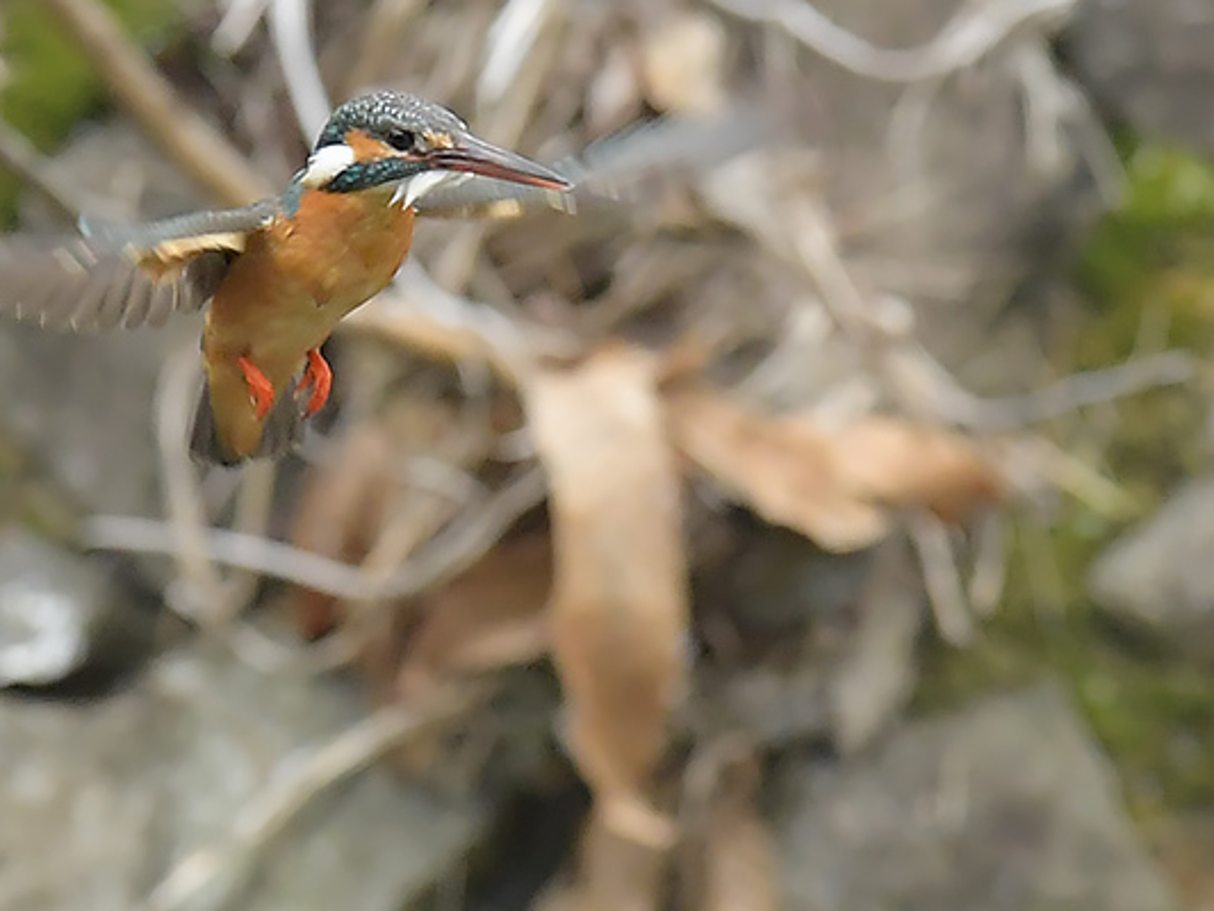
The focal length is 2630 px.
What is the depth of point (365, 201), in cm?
51.3
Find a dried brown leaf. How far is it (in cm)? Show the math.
Location: (616, 577)
Endpoints: (597, 354), (634, 836)
Size in the image = √((634 - 597)² + (836 - 354)²) = 483 px
Real size ≈ 16.5 cm
Depth = focal length · real size / size in the image = 2630 · 16.5 / 483 = 89.8 cm
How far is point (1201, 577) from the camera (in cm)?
98.7
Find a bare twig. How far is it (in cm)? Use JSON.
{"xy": [982, 12], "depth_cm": 100.7}
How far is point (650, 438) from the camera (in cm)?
88.9
